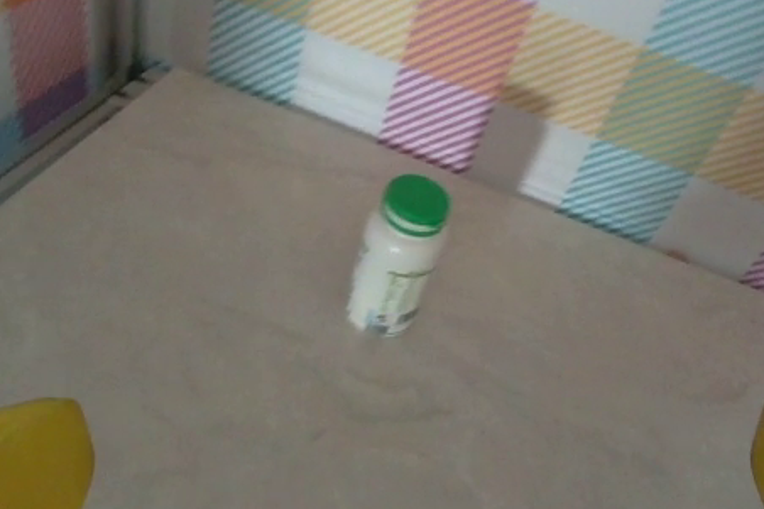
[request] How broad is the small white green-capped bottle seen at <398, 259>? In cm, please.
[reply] ~4.6 centimeters
